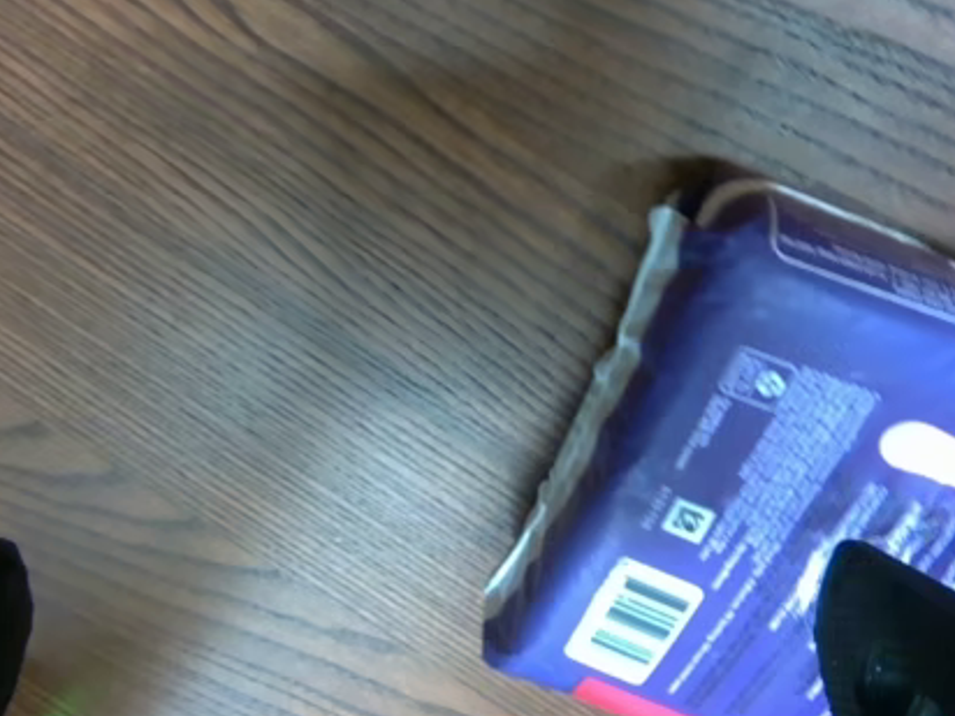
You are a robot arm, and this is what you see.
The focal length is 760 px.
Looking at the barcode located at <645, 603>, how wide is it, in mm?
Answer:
about 19 mm
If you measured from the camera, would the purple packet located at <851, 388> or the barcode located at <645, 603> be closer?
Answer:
the purple packet
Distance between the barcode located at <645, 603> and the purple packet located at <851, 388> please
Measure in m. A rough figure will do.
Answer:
about 0.06 m
